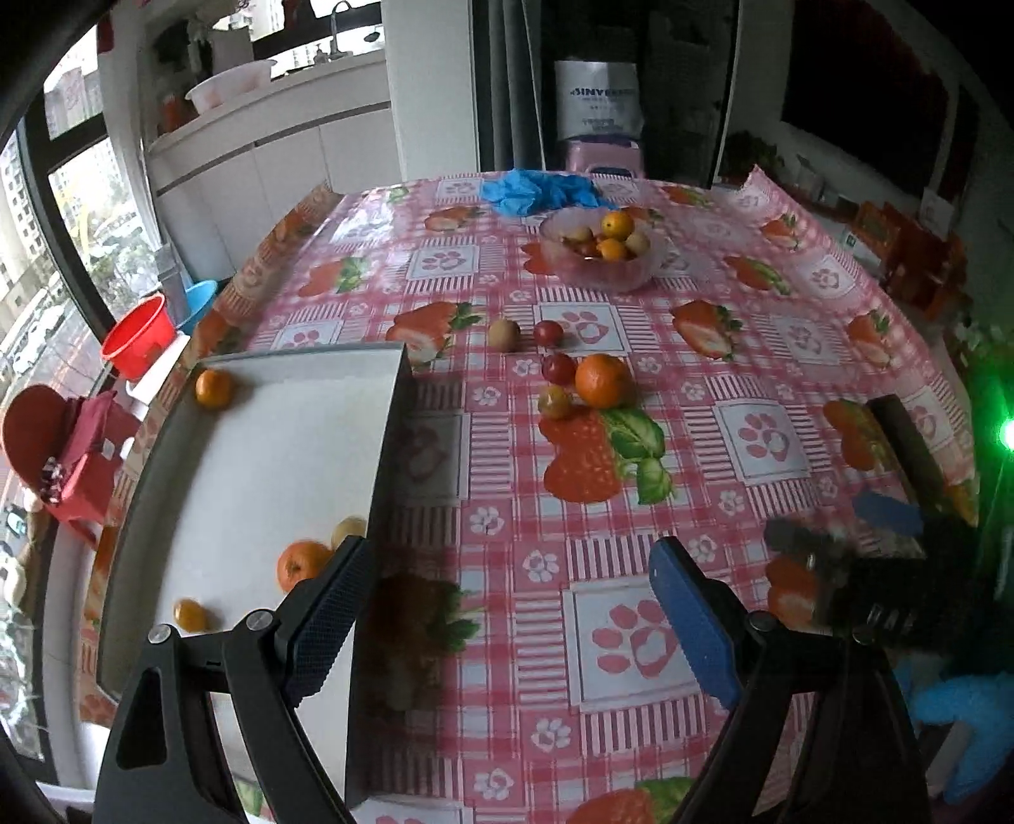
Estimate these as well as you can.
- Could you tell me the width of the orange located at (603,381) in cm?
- Something like 4.0cm.
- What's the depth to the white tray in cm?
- 23.3cm from the camera.
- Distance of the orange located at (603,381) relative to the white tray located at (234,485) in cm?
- Approximately 27.3cm.
